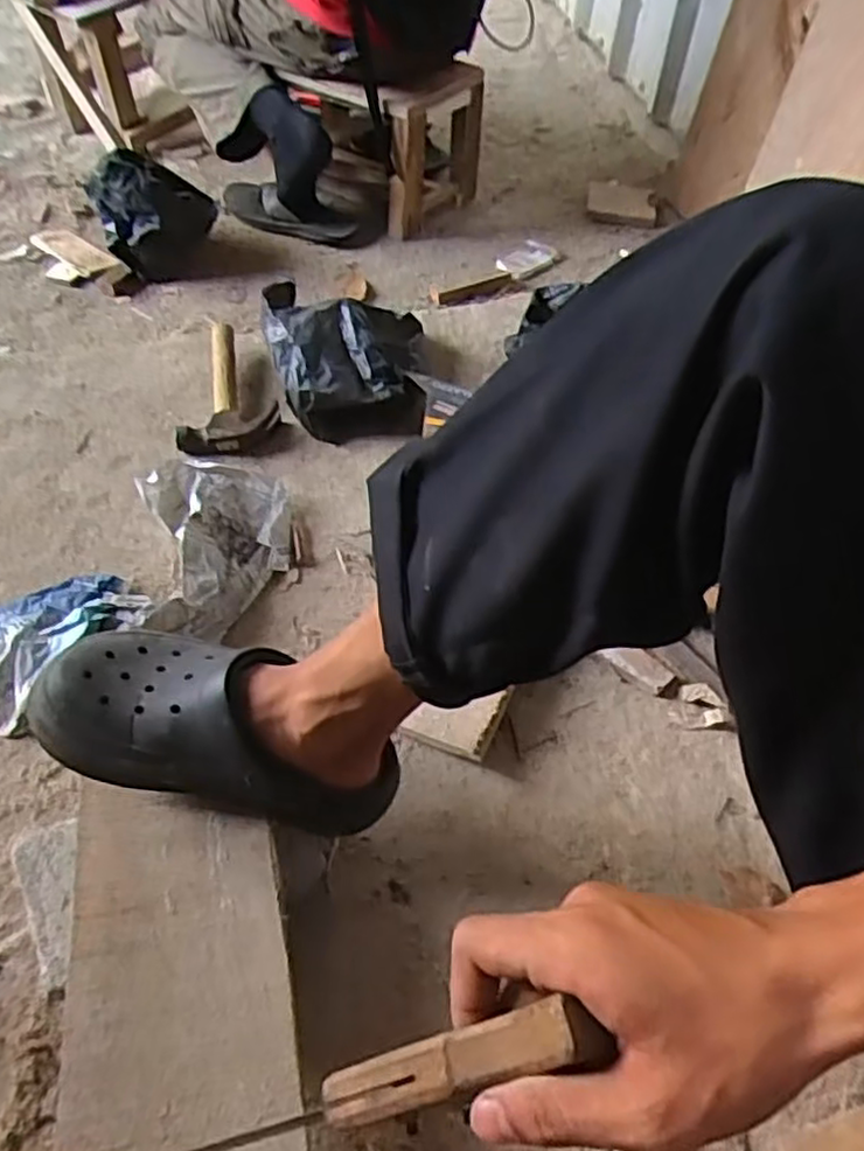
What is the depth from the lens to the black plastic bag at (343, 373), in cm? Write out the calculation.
Opposite edges: (343, 299), (343, 444)
Real size across the line of sight ≈ 18.7 cm
Size in pixels = 444 − 299 = 145 px
Focal length ≈ 790 px
Distance from the camera = focal length × real size / size in pixels = 790 × 18.7 / 145 = 101.9 cm
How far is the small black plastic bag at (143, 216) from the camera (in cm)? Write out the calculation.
Opposite edges: (85, 178), (194, 253)
Real size across the line of sight ≈ 20.3 cm
Size in pixels = √((194 − 85)² + (253 − 178)²) = 132 px
Distance from the camera = focal length × real size / size in pixels = 790 × 20.3 / 132 = 121.5 cm
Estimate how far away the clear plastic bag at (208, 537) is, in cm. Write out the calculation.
Opposite edges: (213, 462), (213, 641)
Real size across the line of sight ≈ 19.4 cm
Size in pixels = 641 − 462 = 179 px
Distance from the camera = focal length × real size / size in pixels = 790 × 19.4 / 179 = 85.6 cm
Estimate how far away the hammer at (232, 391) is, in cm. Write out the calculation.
Opposite edges: (214, 323), (214, 458)
Real size across the line of sight ≈ 17.5 cm
Size in pixels = 458 − 323 = 135 px
Distance from the camera = focal length × real size / size in pixels = 790 × 17.5 / 135 = 102.4 cm
